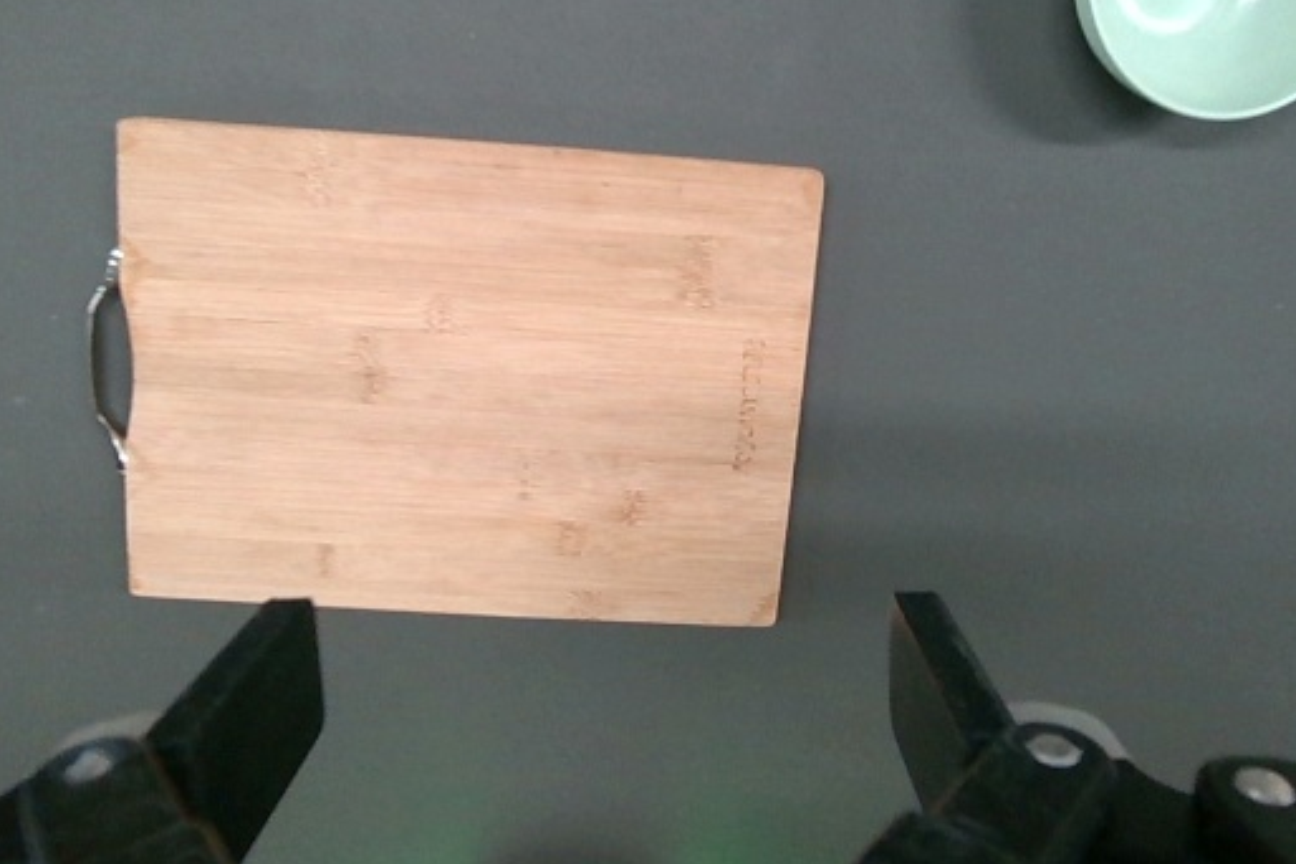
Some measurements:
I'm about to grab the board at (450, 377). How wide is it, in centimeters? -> Roughly 32.5 cm
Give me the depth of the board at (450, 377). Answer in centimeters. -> Roughly 47.9 cm
